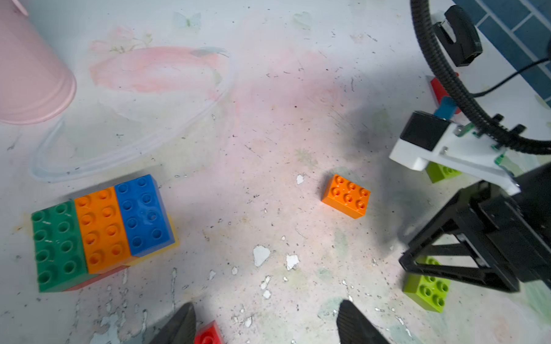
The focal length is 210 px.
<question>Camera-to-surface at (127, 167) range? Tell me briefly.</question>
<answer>Maybe 228 mm.</answer>
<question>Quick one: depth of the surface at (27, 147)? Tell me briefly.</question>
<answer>215 mm from the camera.</answer>
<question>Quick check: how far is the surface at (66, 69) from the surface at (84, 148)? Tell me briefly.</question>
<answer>Roughly 98 mm.</answer>
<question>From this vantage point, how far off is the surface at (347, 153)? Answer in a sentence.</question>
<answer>The surface at (347, 153) sits about 292 mm away.</answer>
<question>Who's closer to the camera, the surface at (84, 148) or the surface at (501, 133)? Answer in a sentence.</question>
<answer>The surface at (501, 133) is nearer the lens.</answer>
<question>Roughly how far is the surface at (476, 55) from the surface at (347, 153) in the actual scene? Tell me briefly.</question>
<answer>Close to 335 mm.</answer>
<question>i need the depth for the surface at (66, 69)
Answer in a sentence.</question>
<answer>The surface at (66, 69) sits about 247 mm away.</answer>
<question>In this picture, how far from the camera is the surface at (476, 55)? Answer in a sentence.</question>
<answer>I'd estimate 403 mm.</answer>
